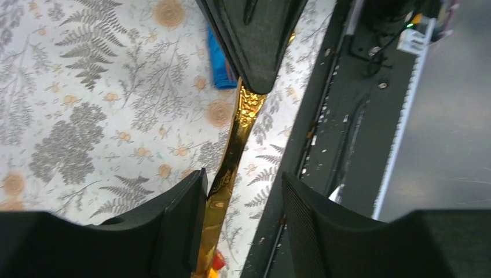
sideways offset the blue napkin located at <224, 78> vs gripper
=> left: 0.030 m
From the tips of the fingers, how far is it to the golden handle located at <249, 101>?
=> 0.043 m
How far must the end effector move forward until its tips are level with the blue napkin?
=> 0.212 m
